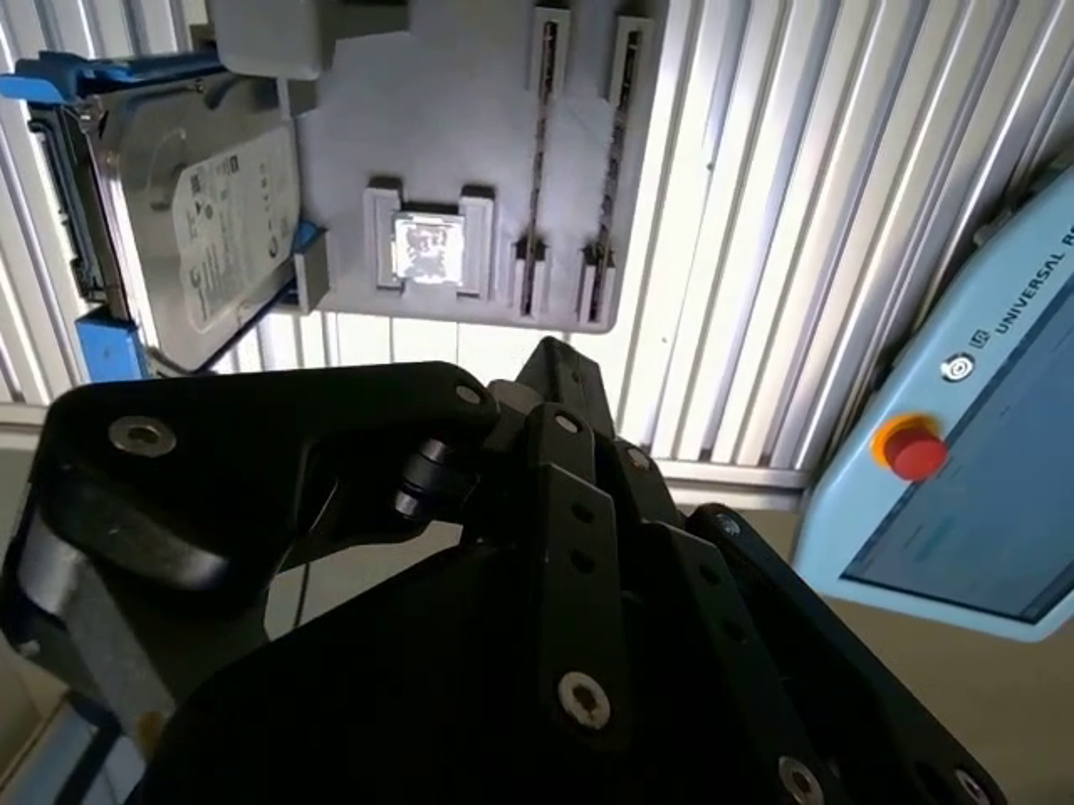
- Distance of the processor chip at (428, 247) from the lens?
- 33.9 cm
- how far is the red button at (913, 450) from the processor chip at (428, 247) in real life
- 27.7 cm
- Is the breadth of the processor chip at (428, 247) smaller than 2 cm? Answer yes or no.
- No
